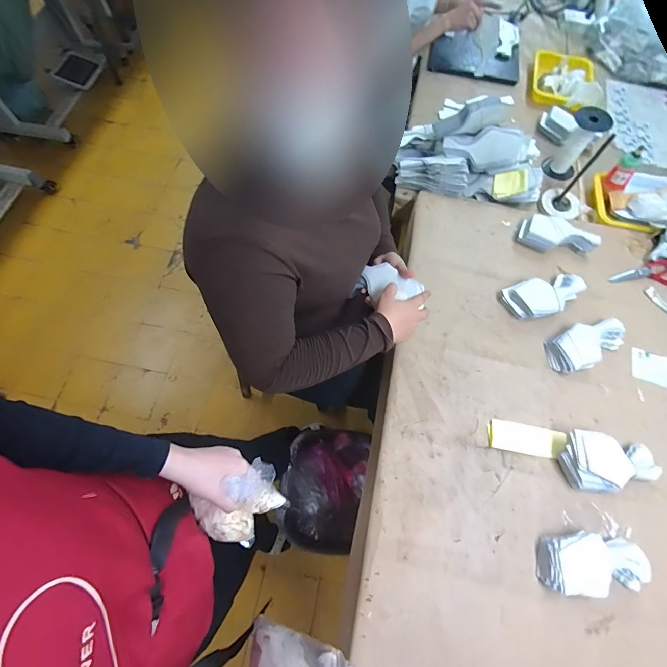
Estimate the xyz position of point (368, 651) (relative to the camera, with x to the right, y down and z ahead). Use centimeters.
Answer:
(5.8, 52.0, 58.0)

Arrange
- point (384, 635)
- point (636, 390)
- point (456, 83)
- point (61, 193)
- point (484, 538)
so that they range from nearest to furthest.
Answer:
point (384, 635) < point (484, 538) < point (636, 390) < point (456, 83) < point (61, 193)

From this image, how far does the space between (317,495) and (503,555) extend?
511mm

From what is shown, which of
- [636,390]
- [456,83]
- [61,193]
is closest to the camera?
[636,390]

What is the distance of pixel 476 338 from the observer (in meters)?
0.802

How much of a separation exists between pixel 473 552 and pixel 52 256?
190.8 centimetres

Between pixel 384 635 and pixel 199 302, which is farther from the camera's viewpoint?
pixel 199 302

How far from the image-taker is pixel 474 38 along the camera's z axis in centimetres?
114.5

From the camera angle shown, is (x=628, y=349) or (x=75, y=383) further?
(x=75, y=383)

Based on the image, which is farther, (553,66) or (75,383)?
(75,383)

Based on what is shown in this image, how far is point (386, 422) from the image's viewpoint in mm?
721

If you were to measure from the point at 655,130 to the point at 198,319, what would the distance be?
173.3cm

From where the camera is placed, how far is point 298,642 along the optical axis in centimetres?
47.3

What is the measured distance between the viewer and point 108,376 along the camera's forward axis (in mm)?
1397

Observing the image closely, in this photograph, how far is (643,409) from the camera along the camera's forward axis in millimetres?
746

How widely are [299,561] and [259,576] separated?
0.465 feet

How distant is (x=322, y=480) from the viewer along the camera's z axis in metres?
1.012

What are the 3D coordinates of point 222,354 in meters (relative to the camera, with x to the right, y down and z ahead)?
(-0.465, 0.088, 1.480)

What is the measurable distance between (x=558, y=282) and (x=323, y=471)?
78.5cm

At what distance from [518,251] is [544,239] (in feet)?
0.203

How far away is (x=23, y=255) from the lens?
1.542 meters

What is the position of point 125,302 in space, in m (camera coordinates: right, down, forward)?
(-0.895, -0.135, 1.524)

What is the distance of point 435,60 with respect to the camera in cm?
114.1
